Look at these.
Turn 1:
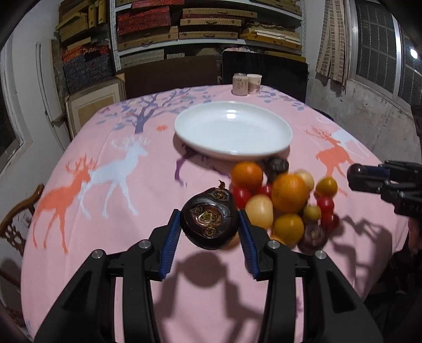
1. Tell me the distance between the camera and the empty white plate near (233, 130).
36.0 cm.
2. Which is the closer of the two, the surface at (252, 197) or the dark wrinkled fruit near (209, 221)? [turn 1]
The dark wrinkled fruit near (209, 221).
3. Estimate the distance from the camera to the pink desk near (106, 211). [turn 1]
20.3 cm.
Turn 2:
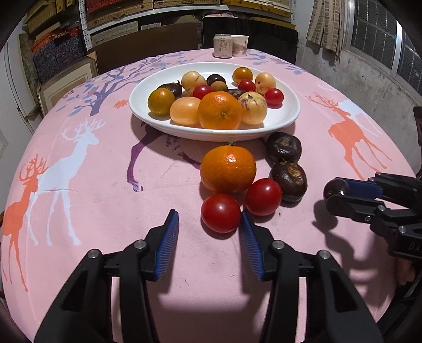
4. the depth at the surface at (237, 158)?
11.9 cm.
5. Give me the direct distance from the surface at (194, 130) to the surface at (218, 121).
2.7 cm.
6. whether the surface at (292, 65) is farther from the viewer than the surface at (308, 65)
No.
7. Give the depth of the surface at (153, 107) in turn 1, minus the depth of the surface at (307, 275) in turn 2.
45.7 cm.
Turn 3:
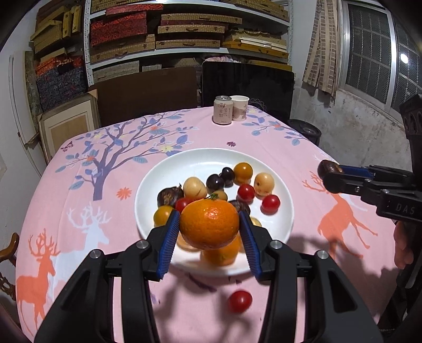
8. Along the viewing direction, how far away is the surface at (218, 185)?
27.7 cm.
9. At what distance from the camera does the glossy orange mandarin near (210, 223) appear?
10.3 cm.
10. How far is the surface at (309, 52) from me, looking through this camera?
99.7 cm.
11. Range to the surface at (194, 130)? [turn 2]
14.1 cm.
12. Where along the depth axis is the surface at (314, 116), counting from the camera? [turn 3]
133.7 cm.
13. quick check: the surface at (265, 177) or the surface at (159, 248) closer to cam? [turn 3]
The surface at (159, 248).
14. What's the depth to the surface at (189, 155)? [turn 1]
30.1 cm.
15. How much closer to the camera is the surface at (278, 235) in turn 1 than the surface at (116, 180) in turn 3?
15.8 cm.
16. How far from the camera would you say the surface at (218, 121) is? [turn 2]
15.1 cm.
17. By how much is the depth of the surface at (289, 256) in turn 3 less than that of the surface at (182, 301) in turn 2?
2.5 cm.
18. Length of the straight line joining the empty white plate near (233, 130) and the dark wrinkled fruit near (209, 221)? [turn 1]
29.0 cm.
